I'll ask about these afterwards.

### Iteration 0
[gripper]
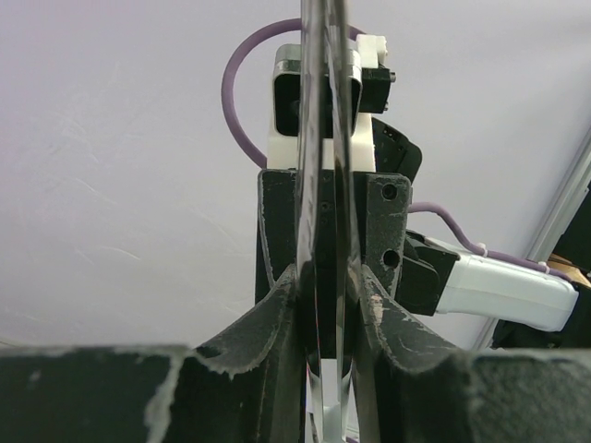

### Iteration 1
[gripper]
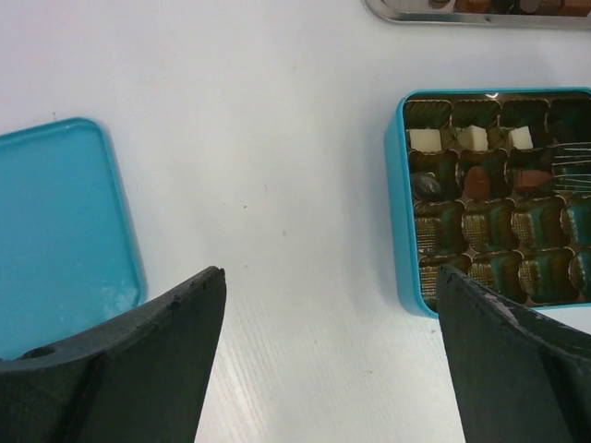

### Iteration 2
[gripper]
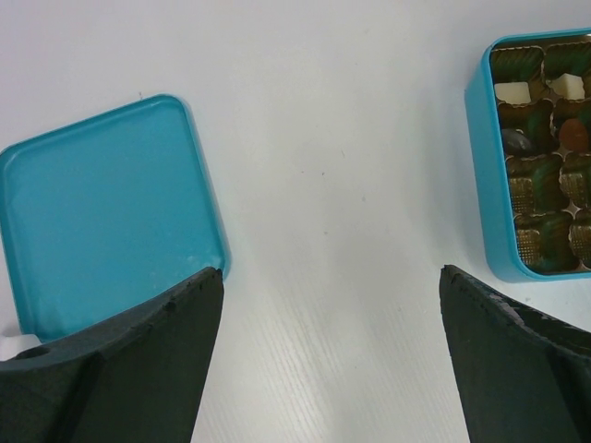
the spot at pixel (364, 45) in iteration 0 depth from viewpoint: 0.196 metres.
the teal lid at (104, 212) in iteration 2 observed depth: 0.375 metres.
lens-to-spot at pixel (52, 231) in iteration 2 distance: 0.381 metres.
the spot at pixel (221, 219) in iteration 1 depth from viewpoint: 0.358 metres.
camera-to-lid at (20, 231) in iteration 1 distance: 0.360 metres.
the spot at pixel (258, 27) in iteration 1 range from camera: 0.392 metres.
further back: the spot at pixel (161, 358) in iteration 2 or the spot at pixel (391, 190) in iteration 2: The spot at pixel (391, 190) in iteration 2.
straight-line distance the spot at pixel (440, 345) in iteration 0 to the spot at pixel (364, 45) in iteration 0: 0.166 metres.
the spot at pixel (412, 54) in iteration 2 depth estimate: 0.352 metres.
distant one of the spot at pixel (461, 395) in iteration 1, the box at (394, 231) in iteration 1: The box at (394, 231) in iteration 1.
